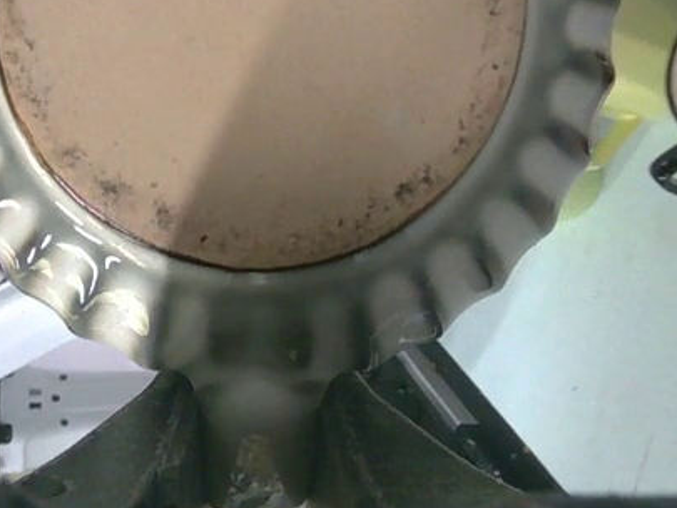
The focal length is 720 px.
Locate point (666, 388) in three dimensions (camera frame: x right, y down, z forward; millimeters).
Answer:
(196, 81, 452)

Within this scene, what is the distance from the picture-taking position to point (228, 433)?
4.50 inches

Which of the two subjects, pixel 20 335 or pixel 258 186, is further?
pixel 20 335

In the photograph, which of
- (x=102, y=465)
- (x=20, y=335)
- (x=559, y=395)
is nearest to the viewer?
(x=102, y=465)

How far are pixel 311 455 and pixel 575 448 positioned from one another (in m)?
0.425

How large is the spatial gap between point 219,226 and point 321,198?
1.5cm

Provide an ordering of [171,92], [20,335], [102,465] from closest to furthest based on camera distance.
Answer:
1. [102,465]
2. [171,92]
3. [20,335]

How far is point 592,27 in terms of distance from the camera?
0.107 m

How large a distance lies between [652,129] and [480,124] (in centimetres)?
42.1

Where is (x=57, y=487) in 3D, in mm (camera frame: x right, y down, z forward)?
(-28, 23, 69)

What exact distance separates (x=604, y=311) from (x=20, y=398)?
406 millimetres

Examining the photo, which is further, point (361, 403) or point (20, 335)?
point (20, 335)

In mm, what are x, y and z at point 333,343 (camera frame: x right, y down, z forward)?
(-1, 14, 109)

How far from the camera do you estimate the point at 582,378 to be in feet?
1.645

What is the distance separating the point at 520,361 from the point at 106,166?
0.487 meters

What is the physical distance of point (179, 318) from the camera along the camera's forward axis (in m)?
0.105

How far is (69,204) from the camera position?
0.333 ft

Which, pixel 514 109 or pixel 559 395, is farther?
pixel 559 395

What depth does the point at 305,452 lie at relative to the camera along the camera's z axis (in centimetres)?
11.9

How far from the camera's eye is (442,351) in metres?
0.616

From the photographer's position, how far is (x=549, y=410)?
1.707 feet

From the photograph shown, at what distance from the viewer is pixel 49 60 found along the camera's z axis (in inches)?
3.85
